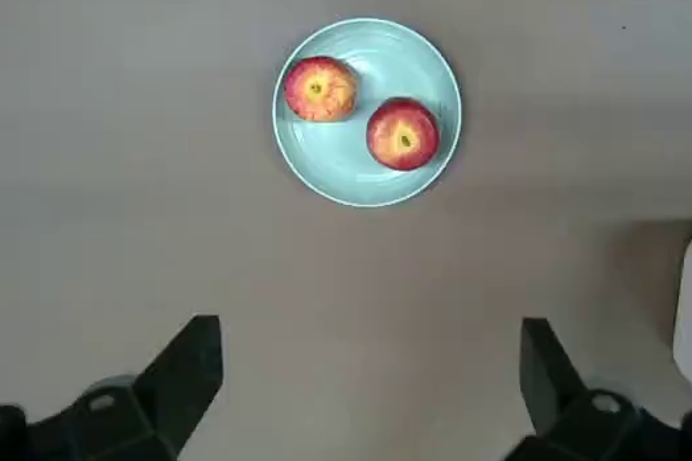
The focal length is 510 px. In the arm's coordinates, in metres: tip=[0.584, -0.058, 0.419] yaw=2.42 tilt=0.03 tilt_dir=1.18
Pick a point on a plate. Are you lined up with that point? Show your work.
Plate: at (366, 172)
Spot straight below the gripper: (395, 157)
Error right in the image: about -0.034 m
Error up in the image: about -0.026 m
Image right, in the arm's axes = (cos(yaw), sin(yaw)) = (cos(2.42), sin(2.42)) = (-0.751, 0.661)
Image up, in the arm's axes = (-sin(yaw), cos(yaw)) = (-0.661, -0.751)
Move = error right * image right + error up * image up = -0.034 * (-0.751, 0.661) + (-0.026) * (-0.661, -0.751) = (0.043, -0.003) m
Goal = tip + move = (0.584, -0.058) + (0.043, -0.003) = (0.627, -0.061) m
Length of the move = sqrt(0.043^2 + (-0.003)^2) = 0.043 m
Lined up (within 0.02 m)? 0.043 >= 0.02, so no
